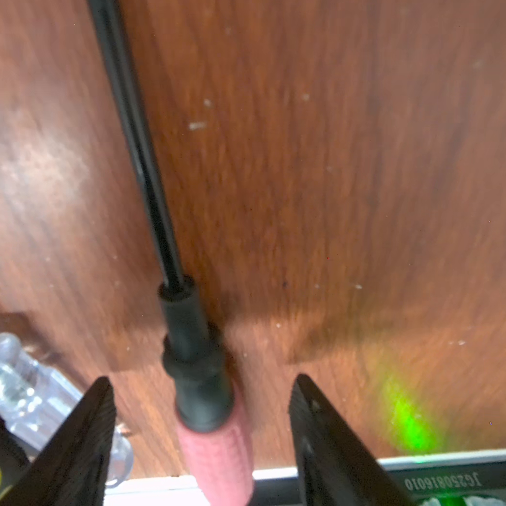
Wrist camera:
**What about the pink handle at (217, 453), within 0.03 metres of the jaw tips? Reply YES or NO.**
YES.

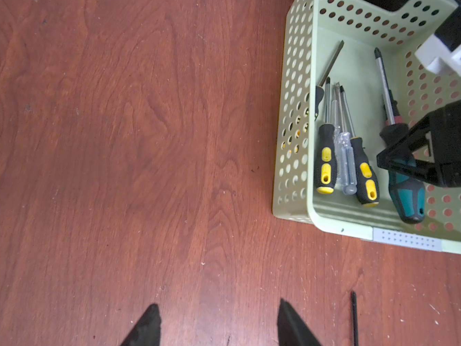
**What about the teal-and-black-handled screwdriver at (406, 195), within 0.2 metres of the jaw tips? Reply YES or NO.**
NO.

